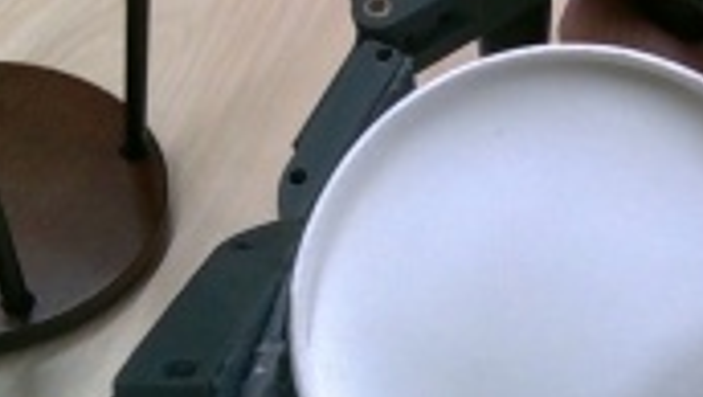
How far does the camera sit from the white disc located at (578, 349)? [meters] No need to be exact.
0.08
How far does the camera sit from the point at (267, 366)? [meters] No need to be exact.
0.08
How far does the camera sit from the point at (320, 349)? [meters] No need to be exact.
0.09
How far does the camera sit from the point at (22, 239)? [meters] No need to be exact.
0.27
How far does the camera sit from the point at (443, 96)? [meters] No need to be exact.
0.09
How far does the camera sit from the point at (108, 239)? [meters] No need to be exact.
0.28
